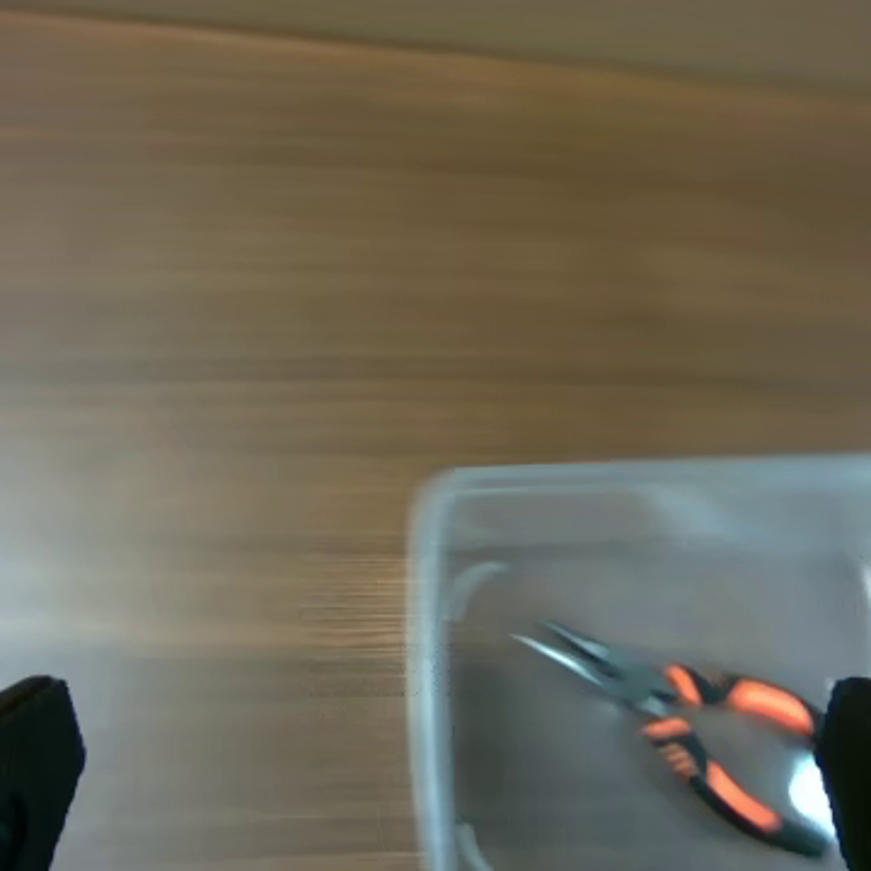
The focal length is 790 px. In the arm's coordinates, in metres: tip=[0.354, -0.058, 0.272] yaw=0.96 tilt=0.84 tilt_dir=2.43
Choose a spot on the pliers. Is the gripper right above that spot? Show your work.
Pliers: pixel (656, 690)
Going straight down, the gripper lands at: (381, 738)
Error right in the picture ≈ 0.133 m
Error up in the picture ≈ 0.023 m
Picture right, in the arm's axes = (cos(yaw), sin(yaw)) = (cos(0.96), sin(0.96)) = (0.574, 0.819)
Picture up, in the arm's axes = (-sin(yaw), cos(yaw)) = (-0.819, 0.574)
Move = error right * picture right + error up * picture up = 0.133 * (0.574, 0.819) + 0.023 * (-0.819, 0.574) = (0.058, 0.122) m
New position = tip + move = (0.354, -0.058) + (0.058, 0.122) = (0.412, 0.064) m
Distance to move = sqrt(0.058^2 + 0.122^2) = 0.135 m
Lined up (within 0.02 m)? 0.135 >= 0.02, so no
